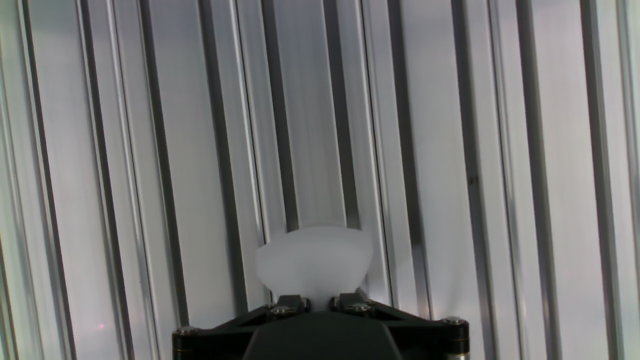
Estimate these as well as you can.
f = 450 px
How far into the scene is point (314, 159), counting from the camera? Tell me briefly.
About 0.291m from the camera.

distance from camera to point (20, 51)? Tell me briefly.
0.295m or so.

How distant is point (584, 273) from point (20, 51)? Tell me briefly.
Roughly 0.392m in a straight line.

